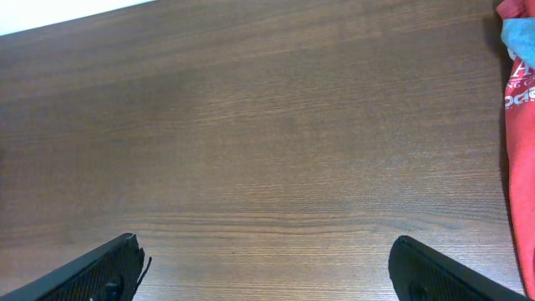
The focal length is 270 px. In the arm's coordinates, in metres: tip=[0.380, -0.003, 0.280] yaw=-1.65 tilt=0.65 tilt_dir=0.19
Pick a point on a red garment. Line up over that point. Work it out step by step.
Red garment: at (520, 125)
Going straight down, the gripper lands at: (307, 215)
Gap right in the image ≈ 0.258 m
Gap up in the image ≈ 0.110 m
Image right, in the arm's axes = (cos(yaw), sin(yaw)) = (cos(-1.65), sin(-1.65)) = (-0.079, -0.997)
Image up, in the arm's axes = (-sin(yaw), cos(yaw)) = (0.997, -0.079)
Move = gap right × image right + gap up × image up = 0.258 × (-0.079, -0.997) + 0.110 × (0.997, -0.079) = (0.089, -0.266) m
Target = tip + move = (0.380, -0.003) + (0.089, -0.266) = (0.469, -0.269) m
Length of the move = √(0.089² + (-0.266)²) = 0.280 m
Lined up already (within 0.02 m)? 0.280 ≥ 0.02, so no
